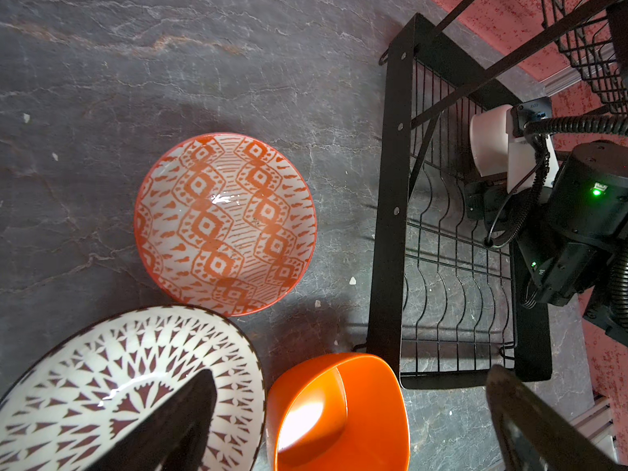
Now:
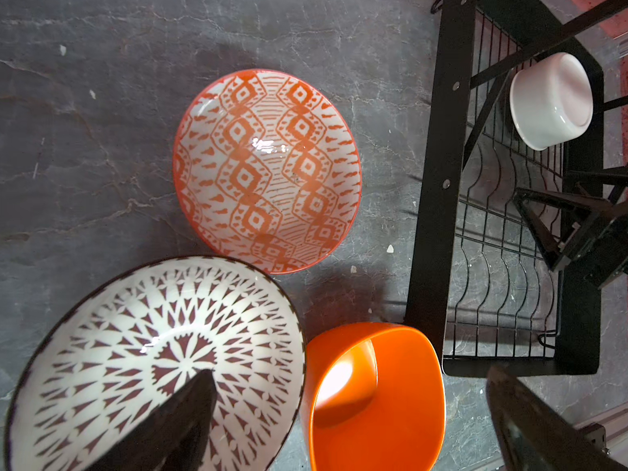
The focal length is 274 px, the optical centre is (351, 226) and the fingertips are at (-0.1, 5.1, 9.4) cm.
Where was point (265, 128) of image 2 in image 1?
[225, 179]
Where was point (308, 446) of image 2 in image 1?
out of view
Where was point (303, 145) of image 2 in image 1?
[262, 192]
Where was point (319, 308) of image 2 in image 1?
[285, 345]
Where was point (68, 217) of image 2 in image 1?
[24, 276]
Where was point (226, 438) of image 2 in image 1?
out of view
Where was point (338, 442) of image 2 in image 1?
out of view
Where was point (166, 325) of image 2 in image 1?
[126, 376]
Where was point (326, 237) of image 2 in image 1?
[286, 277]
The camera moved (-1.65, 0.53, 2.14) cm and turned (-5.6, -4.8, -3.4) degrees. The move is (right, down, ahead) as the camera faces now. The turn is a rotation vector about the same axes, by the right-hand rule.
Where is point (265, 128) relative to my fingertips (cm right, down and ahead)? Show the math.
In image 1: (225, 179)
Lens distortion: small, but non-square pixels can throw off triangulation
Depth ≈ 20.2 cm
Right of the camera ≈ -6.4 cm
Down from the camera ≈ -6.8 cm
From the fingertips = (right, down, depth) - fingertips = (-6.4, -6.8, 20.2) - (-0.1, 5.1, 9.4) = (-6.3, -11.9, 10.8) cm
If I closed now, would that point be between the fingertips? no
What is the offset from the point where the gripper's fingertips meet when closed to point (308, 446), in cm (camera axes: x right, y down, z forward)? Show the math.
In image 1: out of view, so can't triangulate
Depth ≈ 16.6 cm
Right of the camera ≈ -2.6 cm
Down from the camera ≈ 12.5 cm
From the fingertips = (right, down, depth) - fingertips = (-2.6, 12.5, 16.6) - (-0.1, 5.1, 9.4) = (-2.5, 7.4, 7.2) cm
If I closed now, would that point be between the fingertips? no
